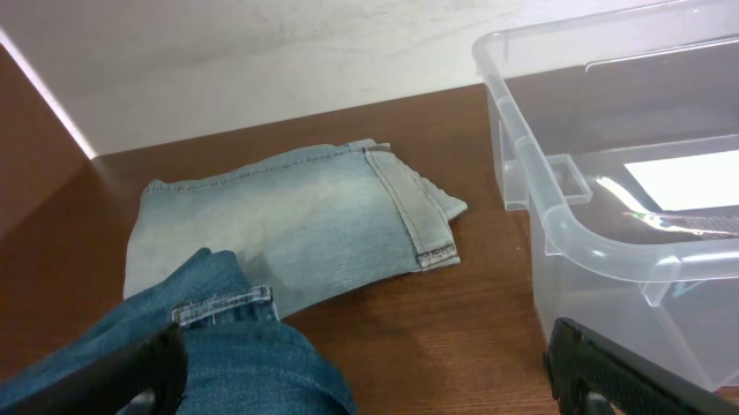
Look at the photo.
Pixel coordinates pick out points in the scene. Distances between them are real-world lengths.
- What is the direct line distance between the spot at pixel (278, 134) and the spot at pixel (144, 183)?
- 209 millimeters
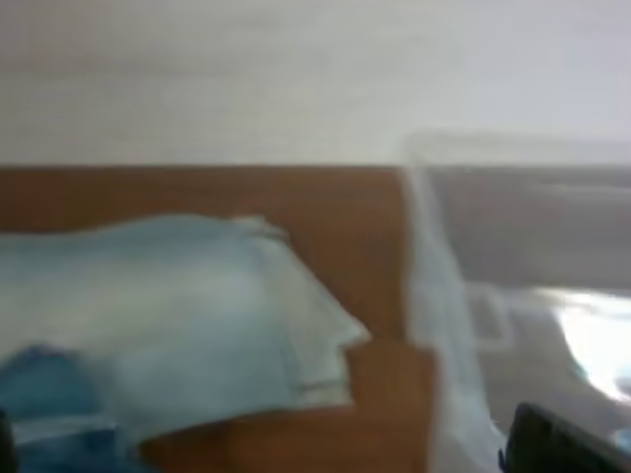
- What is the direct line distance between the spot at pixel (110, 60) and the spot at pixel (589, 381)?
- 568 millimeters
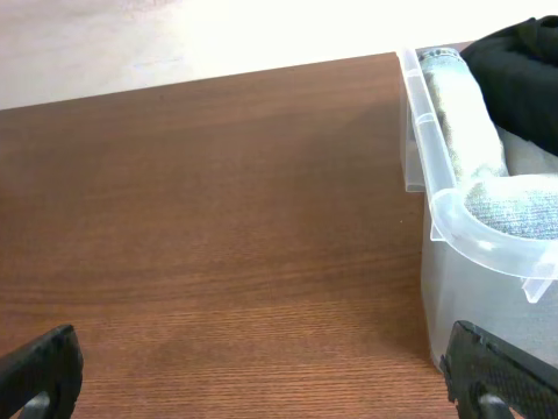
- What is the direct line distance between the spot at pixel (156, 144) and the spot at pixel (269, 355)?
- 318 millimeters
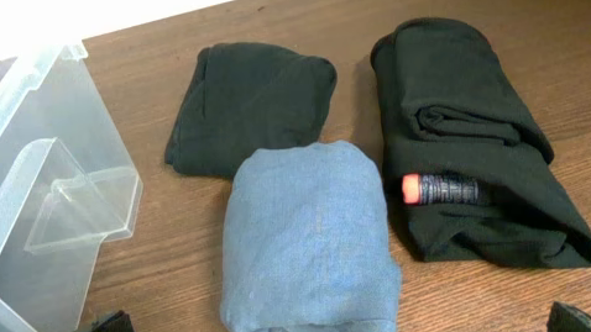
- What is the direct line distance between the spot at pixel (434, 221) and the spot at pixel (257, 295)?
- 116 millimeters
